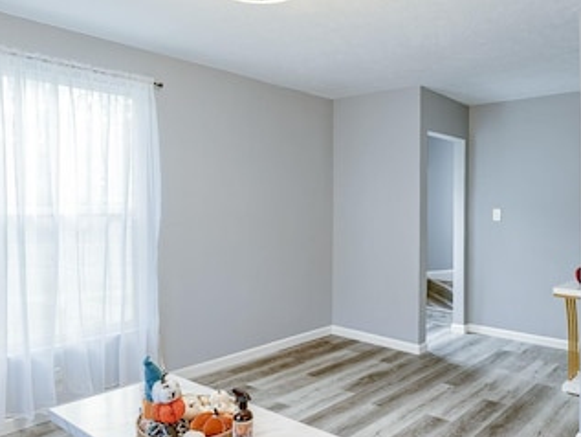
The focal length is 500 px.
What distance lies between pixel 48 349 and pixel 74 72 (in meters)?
1.72

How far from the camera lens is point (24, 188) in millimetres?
2993

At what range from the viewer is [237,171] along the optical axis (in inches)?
167

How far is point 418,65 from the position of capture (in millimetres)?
3812

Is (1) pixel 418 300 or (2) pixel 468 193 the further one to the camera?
(2) pixel 468 193

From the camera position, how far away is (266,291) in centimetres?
449

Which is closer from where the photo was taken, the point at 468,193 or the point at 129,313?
the point at 129,313

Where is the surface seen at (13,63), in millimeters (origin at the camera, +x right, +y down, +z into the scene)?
(-1581, -887, 2962)

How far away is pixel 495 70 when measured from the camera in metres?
3.91

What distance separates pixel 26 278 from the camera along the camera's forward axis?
118 inches

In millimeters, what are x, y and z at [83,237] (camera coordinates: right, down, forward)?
(-1322, 127, 3267)

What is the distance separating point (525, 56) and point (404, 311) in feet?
7.75

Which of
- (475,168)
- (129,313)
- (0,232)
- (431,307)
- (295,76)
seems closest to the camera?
(0,232)

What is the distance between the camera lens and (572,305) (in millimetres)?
3664

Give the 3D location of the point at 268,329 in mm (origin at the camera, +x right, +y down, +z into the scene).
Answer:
(-189, 1011, 4513)

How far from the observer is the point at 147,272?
356 centimetres

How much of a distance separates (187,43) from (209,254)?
1600mm

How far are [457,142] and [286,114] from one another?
1892 millimetres

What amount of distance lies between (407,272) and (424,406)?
1.46 m

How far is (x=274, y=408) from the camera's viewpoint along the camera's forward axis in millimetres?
3297

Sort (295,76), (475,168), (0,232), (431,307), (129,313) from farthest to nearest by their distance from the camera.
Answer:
(431,307) > (475,168) > (295,76) > (129,313) > (0,232)

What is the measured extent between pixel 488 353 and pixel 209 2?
3.74 metres

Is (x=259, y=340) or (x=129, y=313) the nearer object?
(x=129, y=313)
